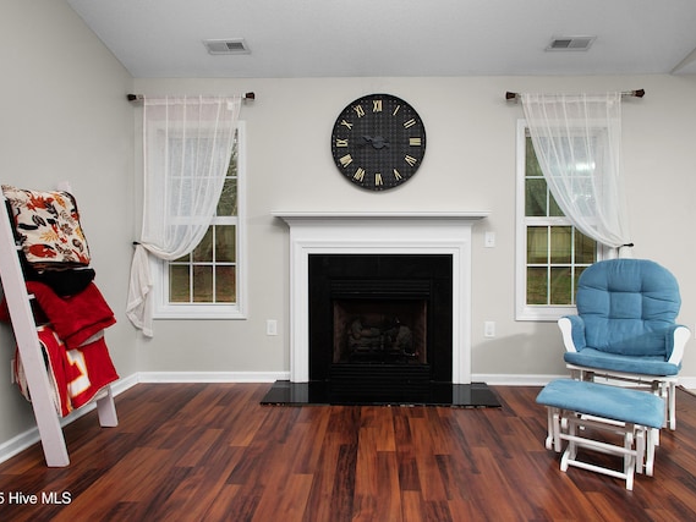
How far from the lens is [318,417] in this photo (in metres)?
2.94

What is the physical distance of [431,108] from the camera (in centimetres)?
365

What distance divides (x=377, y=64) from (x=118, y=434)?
10.2ft

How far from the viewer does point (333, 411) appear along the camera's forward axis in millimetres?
3048

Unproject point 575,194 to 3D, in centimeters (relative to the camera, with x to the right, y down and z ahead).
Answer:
(177, -51, 353)

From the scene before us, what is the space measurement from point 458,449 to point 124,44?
353cm

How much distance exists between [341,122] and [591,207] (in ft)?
6.78

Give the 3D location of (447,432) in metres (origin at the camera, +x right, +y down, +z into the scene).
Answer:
(0.59, 1.02, 2.70)

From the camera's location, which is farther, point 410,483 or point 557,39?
point 557,39

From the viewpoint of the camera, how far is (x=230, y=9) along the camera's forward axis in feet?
9.80

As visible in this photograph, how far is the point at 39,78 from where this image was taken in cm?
267

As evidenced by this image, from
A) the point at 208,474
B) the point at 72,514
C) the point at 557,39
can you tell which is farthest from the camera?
the point at 557,39

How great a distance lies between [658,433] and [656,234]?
1.68 meters

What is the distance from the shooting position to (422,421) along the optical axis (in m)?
2.87

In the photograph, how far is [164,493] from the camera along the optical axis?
202 centimetres

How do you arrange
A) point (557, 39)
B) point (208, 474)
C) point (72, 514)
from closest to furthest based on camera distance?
point (72, 514) → point (208, 474) → point (557, 39)

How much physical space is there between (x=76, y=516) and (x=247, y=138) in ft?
9.04

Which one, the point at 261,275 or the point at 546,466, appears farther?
the point at 261,275

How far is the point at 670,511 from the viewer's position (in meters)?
1.87

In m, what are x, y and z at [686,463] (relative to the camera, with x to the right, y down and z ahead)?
(1.72, 1.03, 2.30)

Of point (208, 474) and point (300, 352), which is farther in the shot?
point (300, 352)

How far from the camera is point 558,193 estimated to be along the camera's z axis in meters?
3.53

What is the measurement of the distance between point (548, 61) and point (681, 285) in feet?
6.68
